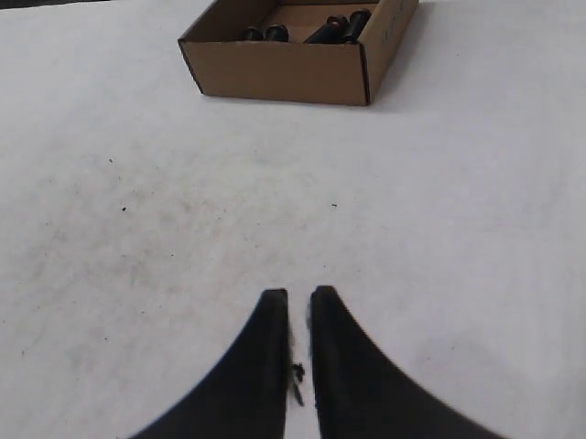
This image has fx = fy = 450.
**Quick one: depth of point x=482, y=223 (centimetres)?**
around 24.0 centimetres

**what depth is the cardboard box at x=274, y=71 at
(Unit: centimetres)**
around 33.0 centimetres

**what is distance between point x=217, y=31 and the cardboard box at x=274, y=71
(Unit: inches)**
around 3.4 inches

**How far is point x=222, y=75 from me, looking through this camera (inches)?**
around 13.8 inches

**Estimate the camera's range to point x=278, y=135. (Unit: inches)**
around 12.8 inches

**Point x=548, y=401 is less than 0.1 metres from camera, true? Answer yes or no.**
no

